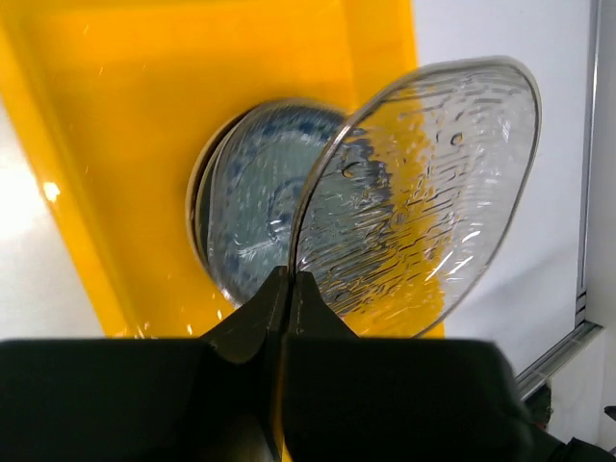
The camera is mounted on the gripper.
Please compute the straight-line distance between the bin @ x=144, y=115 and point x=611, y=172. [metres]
I'd say 0.681 m.

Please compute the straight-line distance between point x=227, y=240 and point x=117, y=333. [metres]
I'd say 0.081 m.

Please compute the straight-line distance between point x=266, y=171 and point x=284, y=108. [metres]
I'd say 0.042 m.

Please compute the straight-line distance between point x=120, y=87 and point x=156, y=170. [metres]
I'd say 0.054 m.

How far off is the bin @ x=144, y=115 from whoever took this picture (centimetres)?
It's about 23.8 cm away.

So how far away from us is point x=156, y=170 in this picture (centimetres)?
Around 24.7 cm.

